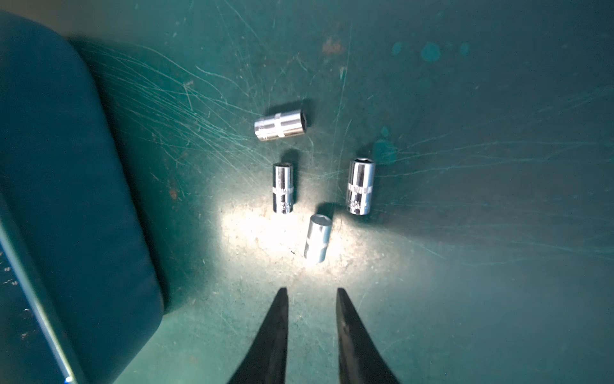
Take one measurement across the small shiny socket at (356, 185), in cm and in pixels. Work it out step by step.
True span ~ 1.2 cm
Edges: (347, 185), (372, 187)
Span in the image = sqrt((372 - 347)**2 + (187 - 185)**2) = 25 px
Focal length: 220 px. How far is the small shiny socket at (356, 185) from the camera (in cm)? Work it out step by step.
Depth = focal length * true span / span in the image = 220 * 1.2 / 25 = 10.6 cm
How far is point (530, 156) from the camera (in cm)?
9.7
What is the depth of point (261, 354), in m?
0.062
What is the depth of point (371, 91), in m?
0.106
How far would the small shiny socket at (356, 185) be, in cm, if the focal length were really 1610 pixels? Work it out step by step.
Depth = focal length * true span / span in the image = 1610 * 1.2 / 25 = 77.3 cm
